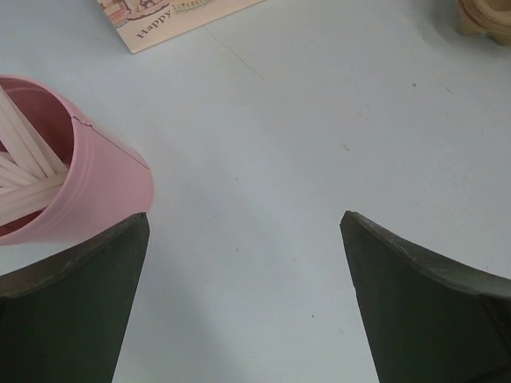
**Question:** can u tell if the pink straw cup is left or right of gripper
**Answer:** left

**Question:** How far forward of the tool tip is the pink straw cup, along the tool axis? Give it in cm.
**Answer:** 7.0 centimeters

